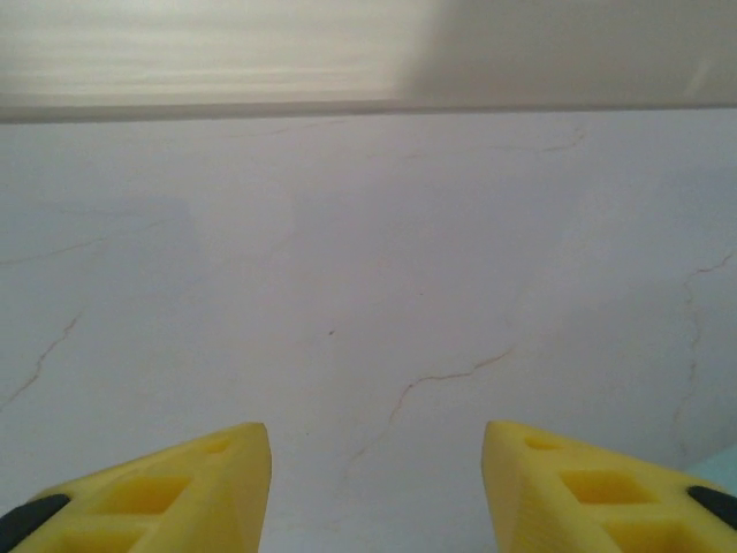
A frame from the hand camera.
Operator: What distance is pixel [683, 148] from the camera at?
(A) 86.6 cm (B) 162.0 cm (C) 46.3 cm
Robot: (C)
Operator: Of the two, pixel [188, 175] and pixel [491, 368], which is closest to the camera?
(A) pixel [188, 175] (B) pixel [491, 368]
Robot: (B)
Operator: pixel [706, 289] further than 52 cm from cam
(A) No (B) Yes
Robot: (A)
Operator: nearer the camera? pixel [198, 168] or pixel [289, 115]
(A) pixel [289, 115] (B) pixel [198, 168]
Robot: (B)
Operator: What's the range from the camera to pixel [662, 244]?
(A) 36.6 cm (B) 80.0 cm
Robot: (A)
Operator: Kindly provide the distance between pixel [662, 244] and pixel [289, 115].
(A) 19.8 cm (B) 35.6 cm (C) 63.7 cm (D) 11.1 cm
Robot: (B)
